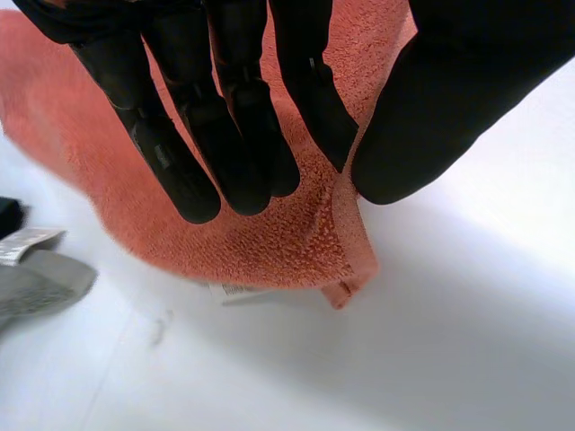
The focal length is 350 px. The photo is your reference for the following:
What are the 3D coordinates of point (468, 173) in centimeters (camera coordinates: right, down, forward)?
(10.4, -2.6, 20.2)

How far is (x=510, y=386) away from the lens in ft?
0.558

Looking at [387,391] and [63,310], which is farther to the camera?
[63,310]

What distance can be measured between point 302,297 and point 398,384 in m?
0.069

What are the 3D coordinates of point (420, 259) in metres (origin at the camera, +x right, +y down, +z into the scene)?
(0.073, 0.023, 0.195)

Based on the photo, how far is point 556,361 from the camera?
16.9 cm

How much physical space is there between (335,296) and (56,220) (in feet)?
0.791

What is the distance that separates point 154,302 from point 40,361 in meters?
0.096

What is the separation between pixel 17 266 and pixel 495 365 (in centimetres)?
31.5

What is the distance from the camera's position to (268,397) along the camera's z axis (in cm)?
20.0

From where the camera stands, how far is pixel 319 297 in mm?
208

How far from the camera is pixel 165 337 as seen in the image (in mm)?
229

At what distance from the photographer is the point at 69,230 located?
0.280 m

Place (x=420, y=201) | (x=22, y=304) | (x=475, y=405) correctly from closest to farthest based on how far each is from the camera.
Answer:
(x=475, y=405), (x=420, y=201), (x=22, y=304)

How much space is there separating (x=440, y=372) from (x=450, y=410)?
0.058 ft

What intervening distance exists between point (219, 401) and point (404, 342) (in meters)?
0.113

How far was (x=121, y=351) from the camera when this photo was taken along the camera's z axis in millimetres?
235

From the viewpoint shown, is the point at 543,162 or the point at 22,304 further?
the point at 22,304

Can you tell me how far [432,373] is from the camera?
0.180 m

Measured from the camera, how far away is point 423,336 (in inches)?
7.30

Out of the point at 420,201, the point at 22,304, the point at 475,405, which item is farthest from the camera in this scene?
the point at 22,304

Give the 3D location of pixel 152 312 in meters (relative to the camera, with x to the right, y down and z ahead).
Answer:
(-0.092, 0.064, 0.238)

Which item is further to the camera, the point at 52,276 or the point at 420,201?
the point at 52,276
